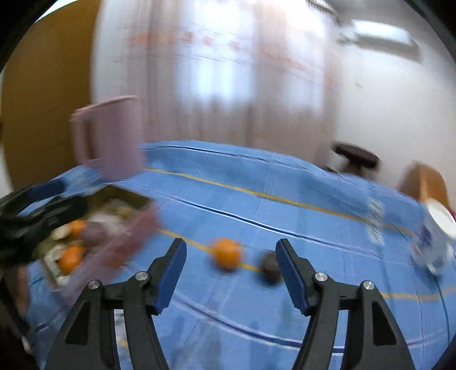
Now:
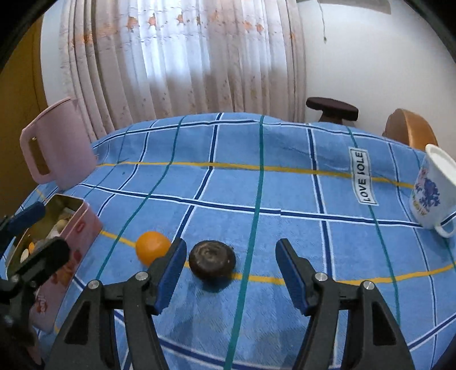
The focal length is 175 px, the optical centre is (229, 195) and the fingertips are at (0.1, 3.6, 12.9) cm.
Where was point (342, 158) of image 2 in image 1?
[363, 207]
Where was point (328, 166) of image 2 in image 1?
[351, 211]
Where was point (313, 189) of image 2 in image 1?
[339, 227]
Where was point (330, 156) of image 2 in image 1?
[354, 204]
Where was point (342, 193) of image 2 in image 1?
[359, 233]
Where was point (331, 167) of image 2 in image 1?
[353, 212]
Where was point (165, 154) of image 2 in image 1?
[222, 177]
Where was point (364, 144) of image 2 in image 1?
[382, 198]
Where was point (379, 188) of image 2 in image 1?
[387, 233]
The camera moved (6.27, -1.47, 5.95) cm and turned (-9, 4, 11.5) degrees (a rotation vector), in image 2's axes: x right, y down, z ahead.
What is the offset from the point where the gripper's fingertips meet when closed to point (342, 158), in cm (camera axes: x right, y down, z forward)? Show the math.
Same point in image 1: (363, 207)
Lens distortion: too large to triangulate
Depth by eye ≈ 21.2 cm
Right of the camera ≈ 16.4 cm
Down from the camera ≈ -5.4 cm
Offset = (right, down, depth) - fingertips = (16.4, -5.4, 21.2) - (0.1, 3.6, 12.9) = (16.3, -9.0, 8.3) cm
Between the fingers? no
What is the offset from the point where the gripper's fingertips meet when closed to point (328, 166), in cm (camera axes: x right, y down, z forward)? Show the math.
Same point in image 1: (351, 211)
Lens distortion: too large to triangulate
Depth by eye ≈ 22.0 cm
Right of the camera ≈ 14.2 cm
Down from the camera ≈ -4.3 cm
Offset = (right, down, depth) - fingertips = (14.2, -4.3, 22.0) - (0.1, 3.6, 12.9) = (14.1, -7.9, 9.1) cm
Between the fingers? no
